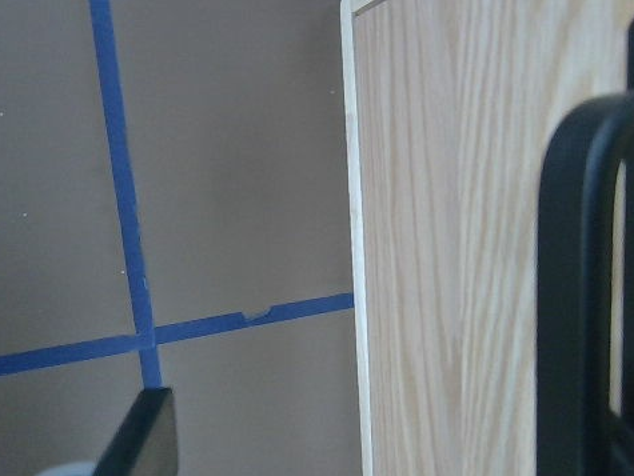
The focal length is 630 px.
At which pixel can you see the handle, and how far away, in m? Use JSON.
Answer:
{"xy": [571, 336], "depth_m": 0.112}

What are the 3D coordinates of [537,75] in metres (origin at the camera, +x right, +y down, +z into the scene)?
(0.069, -0.051, 0.198)

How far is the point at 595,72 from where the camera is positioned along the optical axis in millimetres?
175

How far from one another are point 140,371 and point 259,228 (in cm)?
10.0

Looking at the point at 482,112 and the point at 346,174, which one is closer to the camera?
the point at 482,112

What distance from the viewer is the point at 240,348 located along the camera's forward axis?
0.350 m

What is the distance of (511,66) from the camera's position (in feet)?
0.687

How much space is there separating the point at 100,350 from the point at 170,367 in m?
0.038

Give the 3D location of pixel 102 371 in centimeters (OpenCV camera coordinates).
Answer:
(-11.3, 7.0, 32.5)

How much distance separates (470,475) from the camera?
0.259 m

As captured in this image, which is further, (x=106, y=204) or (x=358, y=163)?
(x=358, y=163)

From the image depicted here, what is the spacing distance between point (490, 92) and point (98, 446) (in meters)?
0.263

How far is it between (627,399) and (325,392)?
0.794ft

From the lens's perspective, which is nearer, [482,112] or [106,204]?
[482,112]

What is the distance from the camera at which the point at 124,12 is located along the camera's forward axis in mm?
310

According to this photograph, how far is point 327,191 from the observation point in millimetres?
358

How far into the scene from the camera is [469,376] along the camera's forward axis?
252mm

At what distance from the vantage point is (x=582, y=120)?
114 millimetres
